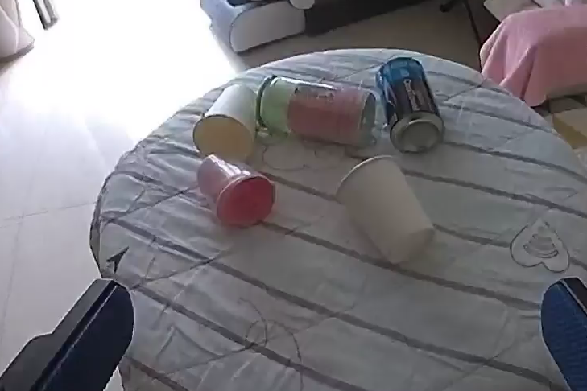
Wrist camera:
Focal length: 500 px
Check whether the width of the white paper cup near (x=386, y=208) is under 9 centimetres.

Yes.

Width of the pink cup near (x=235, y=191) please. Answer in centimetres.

8.3

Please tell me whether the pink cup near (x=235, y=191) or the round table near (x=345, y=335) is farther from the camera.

pink cup

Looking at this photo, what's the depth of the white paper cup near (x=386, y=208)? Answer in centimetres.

45.9

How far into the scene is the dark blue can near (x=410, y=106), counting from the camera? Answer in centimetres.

56.1

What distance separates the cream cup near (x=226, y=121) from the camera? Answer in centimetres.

55.2

